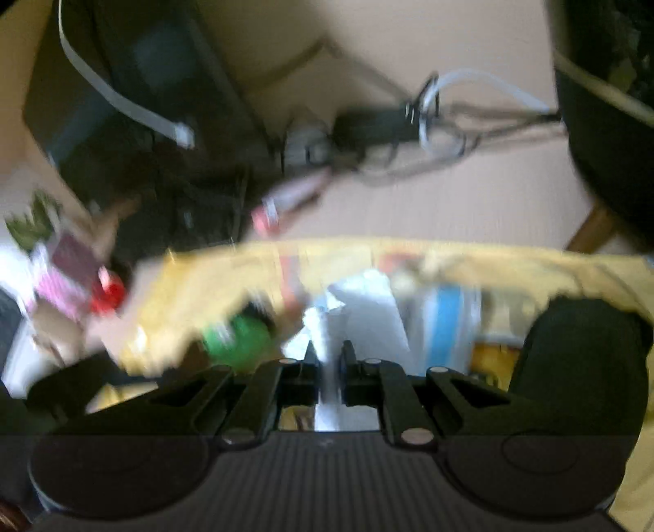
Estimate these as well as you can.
Camera-to-spot at pixel [446, 202] range? Tell me briefly.

I'd say 29.1 centimetres.

In terms of distance to the camera, which is greater: the spot at pixel [450, 296] or the spot at pixel [306, 67]? Tell me briefly.

The spot at pixel [306, 67], I'd say.

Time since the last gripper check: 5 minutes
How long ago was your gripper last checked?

My gripper was last checked 5 minutes ago.

Depth of the spot at [580, 348] from the viewer? Tell me briefly.

Roughly 13.3 centimetres.

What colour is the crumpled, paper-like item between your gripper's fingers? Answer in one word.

White

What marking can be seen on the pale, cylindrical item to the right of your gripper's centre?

A blue stripe

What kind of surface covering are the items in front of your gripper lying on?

A yellow cloth or sheet

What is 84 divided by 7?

It is 12

